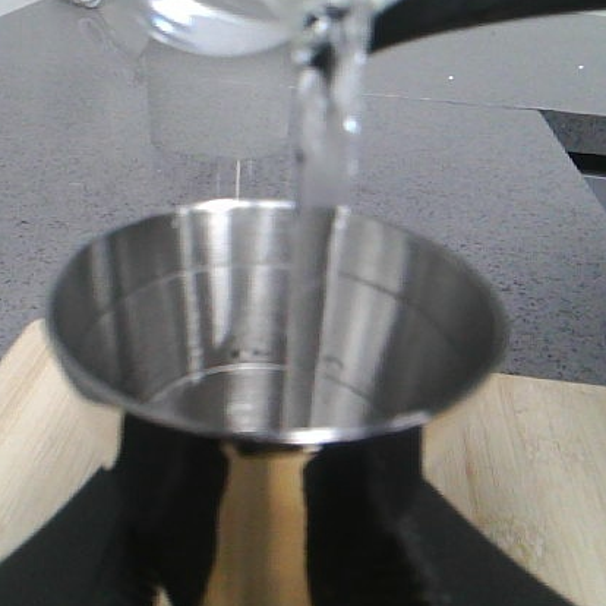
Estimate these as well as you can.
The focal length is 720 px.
(1) With the camera held level facing south, which way from centre lies the wooden board @ (596,483), east or west?
(A) east (B) west
Solution: (B)
(2) Taking min over x of the image's centre point and the wooden board @ (596,483), which would be picked, the object or the centre?
(A) the centre (B) the object
Solution: (A)
